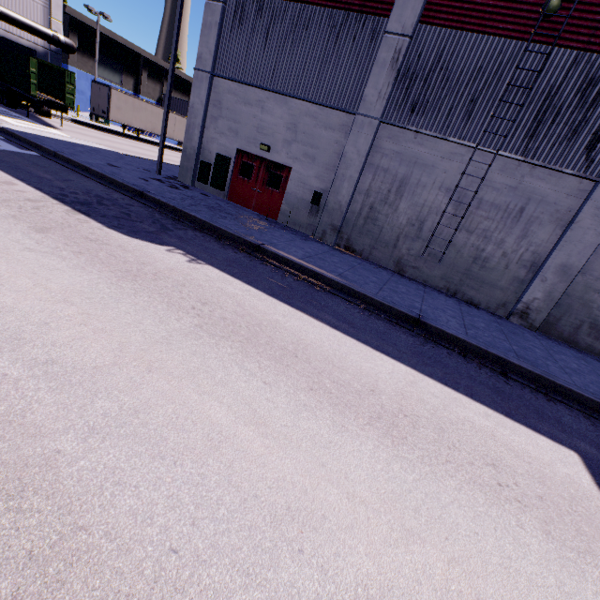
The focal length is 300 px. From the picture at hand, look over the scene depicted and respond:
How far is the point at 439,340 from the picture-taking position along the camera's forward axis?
730cm

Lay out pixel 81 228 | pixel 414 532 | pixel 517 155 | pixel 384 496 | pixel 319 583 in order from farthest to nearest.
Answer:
1. pixel 517 155
2. pixel 81 228
3. pixel 384 496
4. pixel 414 532
5. pixel 319 583

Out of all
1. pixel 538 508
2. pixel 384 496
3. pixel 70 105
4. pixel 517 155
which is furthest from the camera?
pixel 70 105

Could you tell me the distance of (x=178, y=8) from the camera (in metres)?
12.5

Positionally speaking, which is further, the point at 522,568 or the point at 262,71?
the point at 262,71

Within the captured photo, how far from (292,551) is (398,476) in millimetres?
1519

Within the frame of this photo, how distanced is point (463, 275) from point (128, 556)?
473 inches

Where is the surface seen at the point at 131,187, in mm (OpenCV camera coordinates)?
(-6004, -4030, 10703)

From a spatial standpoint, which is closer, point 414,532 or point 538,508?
point 414,532

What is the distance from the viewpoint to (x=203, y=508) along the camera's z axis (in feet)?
7.93

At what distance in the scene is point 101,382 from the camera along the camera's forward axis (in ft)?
10.4

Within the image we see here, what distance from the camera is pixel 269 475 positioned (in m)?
2.85

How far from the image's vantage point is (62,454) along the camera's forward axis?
244cm

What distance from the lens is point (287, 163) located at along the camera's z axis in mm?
13000

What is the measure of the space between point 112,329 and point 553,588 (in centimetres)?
546

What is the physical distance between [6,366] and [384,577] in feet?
13.1

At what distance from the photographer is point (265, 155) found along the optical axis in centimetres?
1331

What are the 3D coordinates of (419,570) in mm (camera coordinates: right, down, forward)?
(1004, 2272, 2520)

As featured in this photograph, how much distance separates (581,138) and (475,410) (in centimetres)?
959

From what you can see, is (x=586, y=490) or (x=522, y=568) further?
(x=586, y=490)

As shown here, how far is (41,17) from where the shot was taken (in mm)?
26344

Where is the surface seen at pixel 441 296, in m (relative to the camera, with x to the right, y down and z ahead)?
(5.06, -0.12, 10.75)

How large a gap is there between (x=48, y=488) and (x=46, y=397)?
96 centimetres
